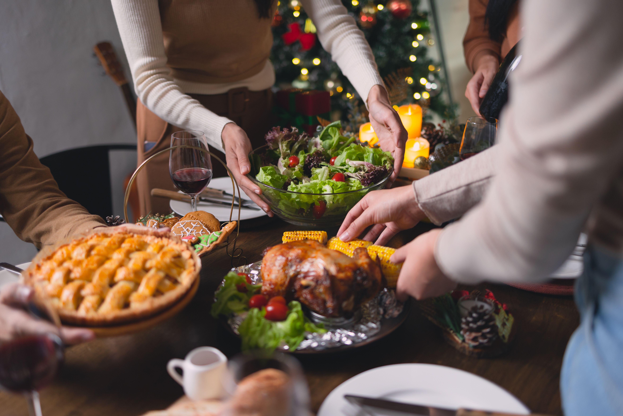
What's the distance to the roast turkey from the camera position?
It's about 0.792 metres away.
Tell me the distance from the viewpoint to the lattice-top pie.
Looks like 0.763 metres.
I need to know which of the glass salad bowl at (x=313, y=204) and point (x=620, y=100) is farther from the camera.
The glass salad bowl at (x=313, y=204) lies farther out.
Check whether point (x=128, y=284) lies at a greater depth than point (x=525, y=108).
Yes
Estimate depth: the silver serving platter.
I'd say 0.786 metres.
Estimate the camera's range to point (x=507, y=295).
It's about 0.904 metres away.
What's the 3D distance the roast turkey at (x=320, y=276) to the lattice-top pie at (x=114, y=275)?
roughly 0.314 metres
